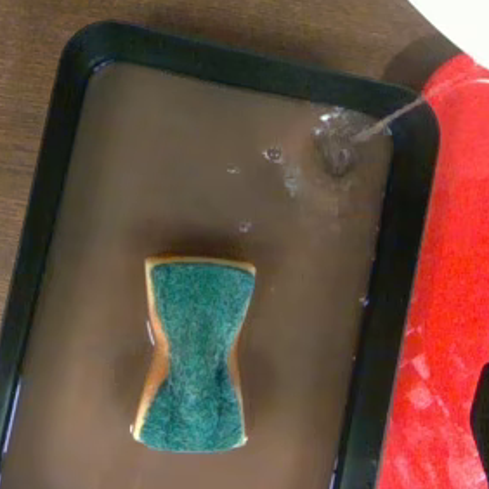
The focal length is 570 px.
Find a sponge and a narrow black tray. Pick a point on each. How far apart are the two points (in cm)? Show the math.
Sponge: pixel (189, 420), depth ≈ 26.6 cm
Narrow black tray: pixel (108, 42), depth ≈ 28.4 cm
Offset in the image plane ≈ 18.8 cm
Depth offset = 28.4 - 26.6 = 1.8 cm
Distance = √(offset in the image plane² + depth offset²) = √(18.8² + 1.8²) = 18.9 cm
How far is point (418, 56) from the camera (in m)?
0.32
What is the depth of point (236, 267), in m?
0.28
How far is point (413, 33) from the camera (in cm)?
32.3
